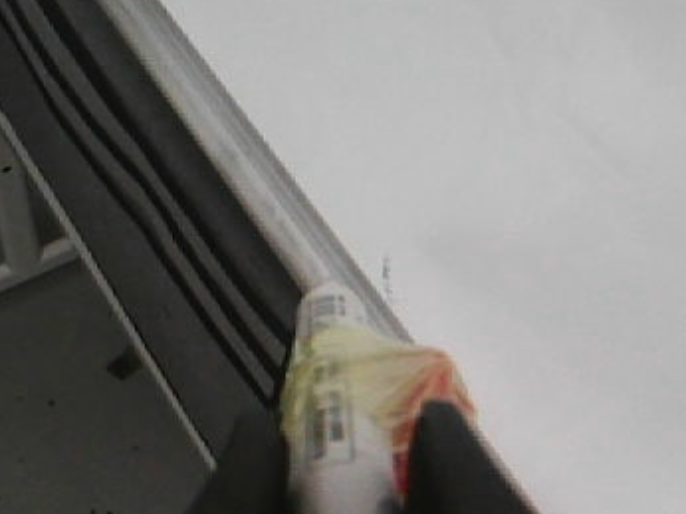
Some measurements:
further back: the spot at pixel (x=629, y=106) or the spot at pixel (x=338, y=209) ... the spot at pixel (x=338, y=209)
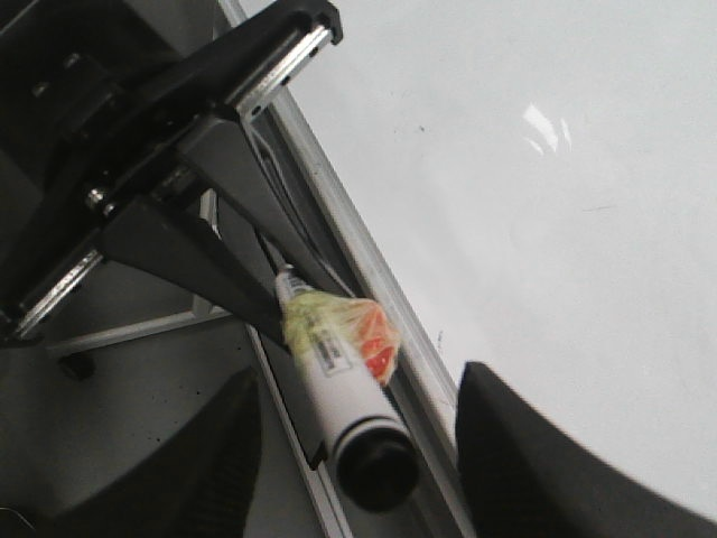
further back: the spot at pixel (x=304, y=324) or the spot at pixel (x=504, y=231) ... the spot at pixel (x=504, y=231)
